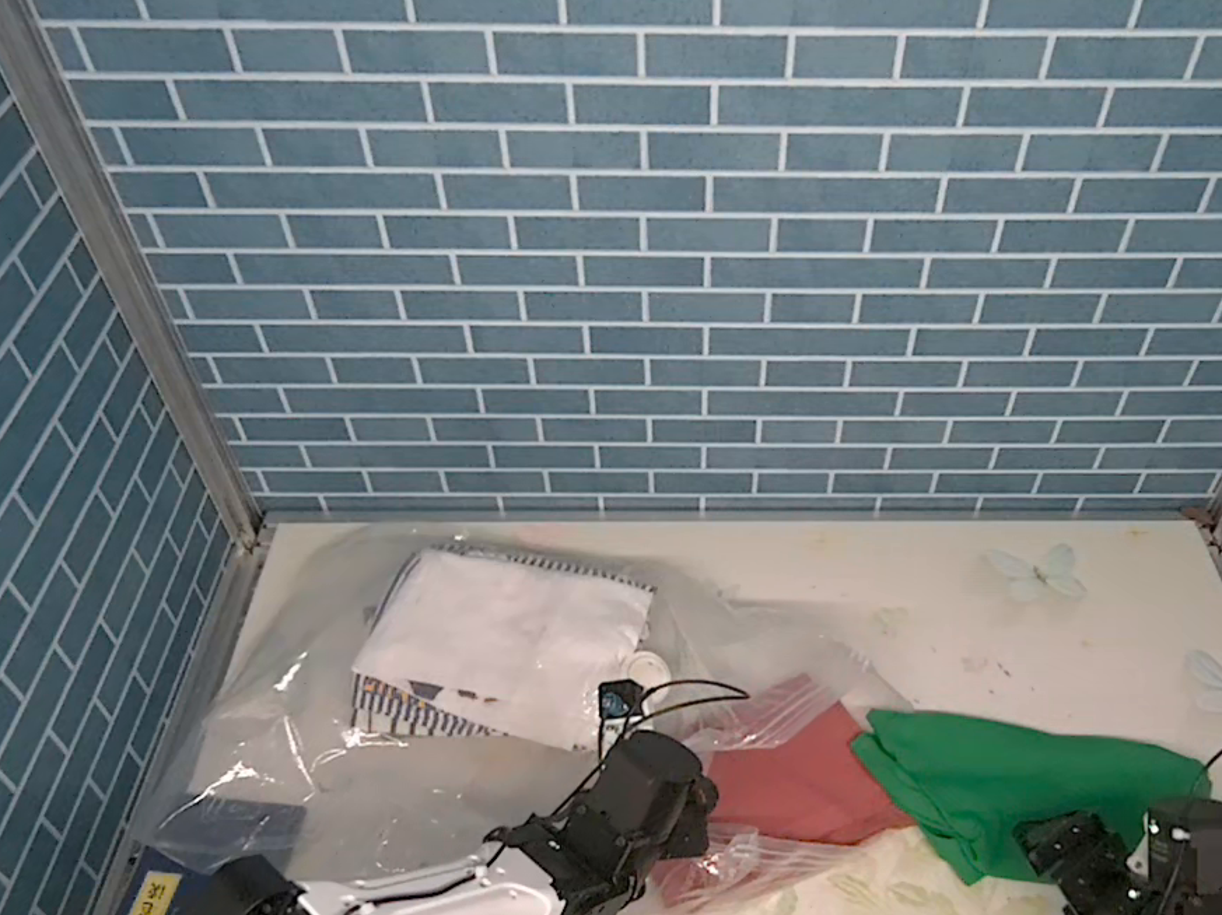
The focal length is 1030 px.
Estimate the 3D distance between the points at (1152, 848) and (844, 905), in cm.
29.7
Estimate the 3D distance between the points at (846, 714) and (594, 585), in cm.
29.1
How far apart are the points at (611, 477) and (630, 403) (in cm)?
11.3
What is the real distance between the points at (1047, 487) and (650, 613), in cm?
52.7
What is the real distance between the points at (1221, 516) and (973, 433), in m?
0.34
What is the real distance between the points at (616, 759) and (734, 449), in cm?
58.8
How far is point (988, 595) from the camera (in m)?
1.17
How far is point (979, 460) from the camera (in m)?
1.21
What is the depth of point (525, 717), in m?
0.98
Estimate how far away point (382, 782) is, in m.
0.91
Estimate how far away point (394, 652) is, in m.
1.01
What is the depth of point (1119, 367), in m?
1.11
